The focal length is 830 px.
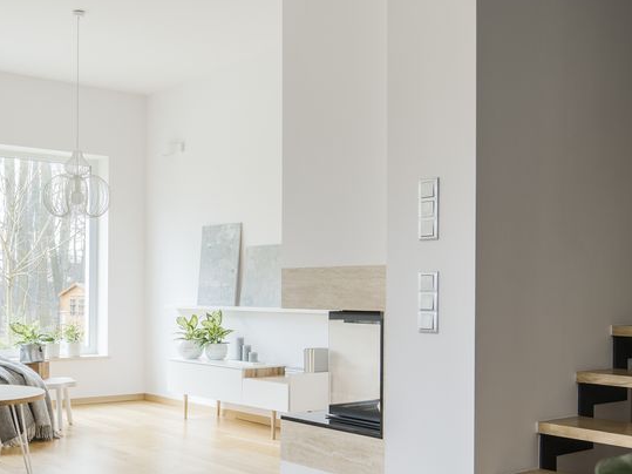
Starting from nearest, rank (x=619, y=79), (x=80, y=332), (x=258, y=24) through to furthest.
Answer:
(x=619, y=79) → (x=258, y=24) → (x=80, y=332)

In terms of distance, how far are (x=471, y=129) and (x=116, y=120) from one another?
5.51 metres

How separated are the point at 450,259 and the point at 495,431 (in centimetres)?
67

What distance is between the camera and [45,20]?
5.90 meters

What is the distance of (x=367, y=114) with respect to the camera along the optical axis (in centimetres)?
389

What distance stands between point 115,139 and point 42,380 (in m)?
2.97

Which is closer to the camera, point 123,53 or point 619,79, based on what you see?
point 619,79

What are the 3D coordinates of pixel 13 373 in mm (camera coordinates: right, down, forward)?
(-2147, 966, 5607)

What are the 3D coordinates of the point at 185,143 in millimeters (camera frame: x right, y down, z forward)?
(-1223, -867, 7730)

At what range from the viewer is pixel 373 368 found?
390 centimetres

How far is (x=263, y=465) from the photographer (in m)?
5.05

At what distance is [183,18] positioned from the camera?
601 cm

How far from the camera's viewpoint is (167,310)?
7831 mm

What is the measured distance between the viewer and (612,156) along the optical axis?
3.82 m

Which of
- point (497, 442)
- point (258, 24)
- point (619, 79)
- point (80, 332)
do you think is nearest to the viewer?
point (497, 442)

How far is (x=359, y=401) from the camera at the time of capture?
3927mm

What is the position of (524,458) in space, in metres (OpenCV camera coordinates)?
(0.81, 0.87, 3.34)

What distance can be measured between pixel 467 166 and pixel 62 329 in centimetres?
536

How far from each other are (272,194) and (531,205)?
360cm

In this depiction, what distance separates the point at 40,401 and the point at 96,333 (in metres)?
2.36

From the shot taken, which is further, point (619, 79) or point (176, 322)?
point (176, 322)

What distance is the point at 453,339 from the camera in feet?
10.6

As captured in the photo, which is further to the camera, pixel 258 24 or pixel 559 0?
pixel 258 24
